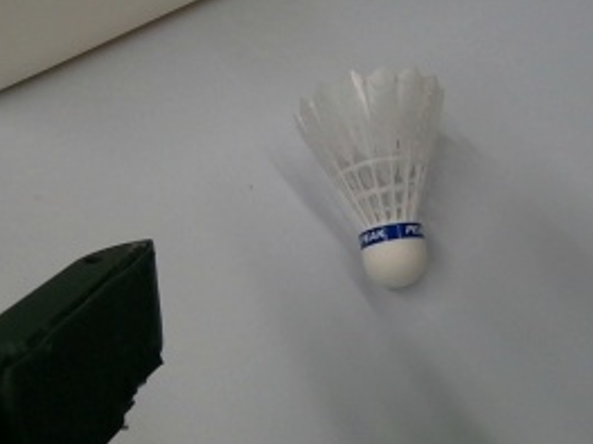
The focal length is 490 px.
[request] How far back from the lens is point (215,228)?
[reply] 22.4 cm.
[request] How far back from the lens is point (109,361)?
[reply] 7.8 cm.
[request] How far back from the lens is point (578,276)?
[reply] 18.6 cm.
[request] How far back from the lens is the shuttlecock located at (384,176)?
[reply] 18.4 cm.
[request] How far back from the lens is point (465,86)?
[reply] 24.0 cm.
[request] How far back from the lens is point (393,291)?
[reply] 19.6 cm.
